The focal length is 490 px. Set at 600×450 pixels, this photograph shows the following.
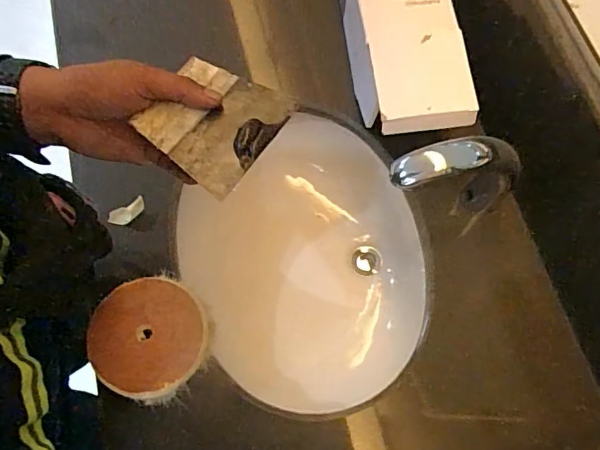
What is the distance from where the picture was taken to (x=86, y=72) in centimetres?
36.5

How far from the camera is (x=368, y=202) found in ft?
2.794

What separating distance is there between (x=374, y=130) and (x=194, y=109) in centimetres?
37.3

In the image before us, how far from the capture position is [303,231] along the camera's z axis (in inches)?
32.93

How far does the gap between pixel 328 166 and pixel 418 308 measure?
28.2 cm

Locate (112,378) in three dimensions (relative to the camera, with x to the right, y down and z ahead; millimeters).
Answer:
(-207, 169, 536)

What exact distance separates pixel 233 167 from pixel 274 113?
0.194ft

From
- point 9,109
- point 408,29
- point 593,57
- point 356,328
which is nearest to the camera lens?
point 9,109

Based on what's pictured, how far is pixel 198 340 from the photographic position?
55.8cm

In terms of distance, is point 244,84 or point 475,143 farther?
point 475,143

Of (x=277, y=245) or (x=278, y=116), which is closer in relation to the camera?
(x=278, y=116)

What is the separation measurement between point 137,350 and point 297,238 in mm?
358

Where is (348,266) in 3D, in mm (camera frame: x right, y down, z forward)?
(84, 73, 850)

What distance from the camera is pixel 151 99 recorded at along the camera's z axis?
37.5 cm

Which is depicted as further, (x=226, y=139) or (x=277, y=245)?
(x=277, y=245)

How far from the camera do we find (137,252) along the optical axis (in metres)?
0.667

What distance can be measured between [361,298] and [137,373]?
0.407 metres

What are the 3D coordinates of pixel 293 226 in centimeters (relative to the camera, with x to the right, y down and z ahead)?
(-1.2, 0.3, 83.4)

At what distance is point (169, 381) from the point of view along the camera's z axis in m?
0.539

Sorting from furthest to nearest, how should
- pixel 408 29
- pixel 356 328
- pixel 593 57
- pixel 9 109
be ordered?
pixel 356 328 > pixel 408 29 > pixel 593 57 > pixel 9 109

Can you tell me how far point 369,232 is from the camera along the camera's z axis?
2.832 ft

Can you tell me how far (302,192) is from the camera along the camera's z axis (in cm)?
82.6

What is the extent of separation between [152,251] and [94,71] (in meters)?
0.347
